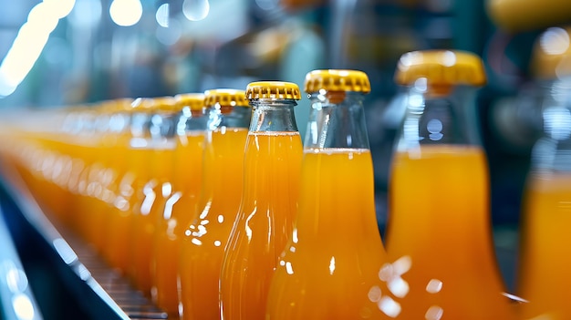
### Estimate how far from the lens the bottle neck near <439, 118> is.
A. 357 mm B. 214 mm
A

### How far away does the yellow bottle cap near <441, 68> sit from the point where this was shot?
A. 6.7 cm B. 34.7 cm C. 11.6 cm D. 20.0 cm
B

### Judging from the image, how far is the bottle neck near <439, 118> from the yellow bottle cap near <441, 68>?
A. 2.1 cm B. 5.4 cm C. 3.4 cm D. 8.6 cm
A

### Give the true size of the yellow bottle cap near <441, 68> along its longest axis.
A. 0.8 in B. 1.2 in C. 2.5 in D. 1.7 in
B

